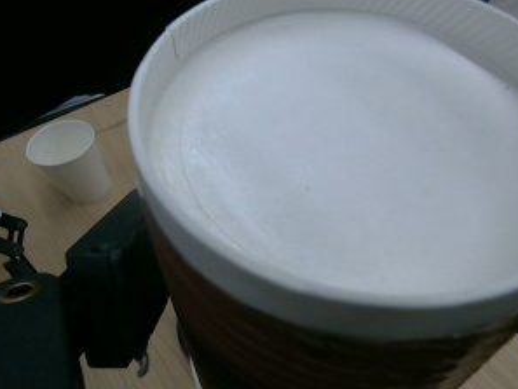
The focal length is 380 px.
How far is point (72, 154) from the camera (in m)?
0.485
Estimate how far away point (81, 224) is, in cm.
47.5
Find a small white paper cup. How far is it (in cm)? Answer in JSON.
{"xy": [72, 161], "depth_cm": 43.1}
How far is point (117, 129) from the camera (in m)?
0.583
